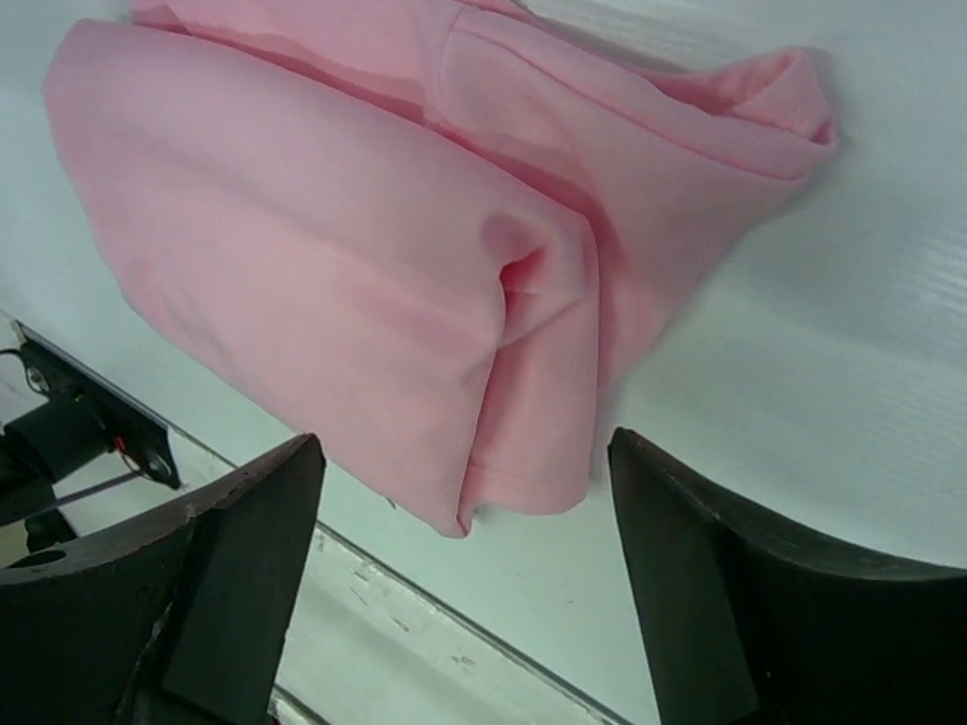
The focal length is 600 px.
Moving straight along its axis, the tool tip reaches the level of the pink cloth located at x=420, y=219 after 6.9 centimetres.
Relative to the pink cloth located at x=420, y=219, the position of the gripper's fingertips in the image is lower.
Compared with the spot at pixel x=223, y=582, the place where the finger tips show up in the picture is higher.
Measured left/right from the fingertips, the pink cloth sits 1.4 centimetres left.
